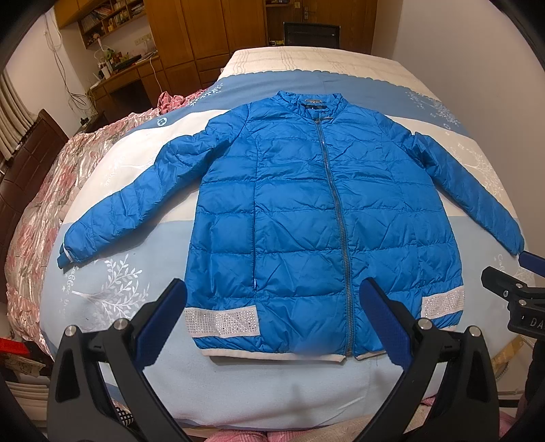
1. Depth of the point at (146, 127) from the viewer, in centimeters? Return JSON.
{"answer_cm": 52.4}
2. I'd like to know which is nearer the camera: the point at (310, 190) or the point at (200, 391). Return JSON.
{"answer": "point at (200, 391)"}
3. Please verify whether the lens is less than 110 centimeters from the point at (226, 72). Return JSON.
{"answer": true}
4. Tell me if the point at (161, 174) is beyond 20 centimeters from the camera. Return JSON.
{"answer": true}
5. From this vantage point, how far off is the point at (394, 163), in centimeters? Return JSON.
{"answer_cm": 36.5}
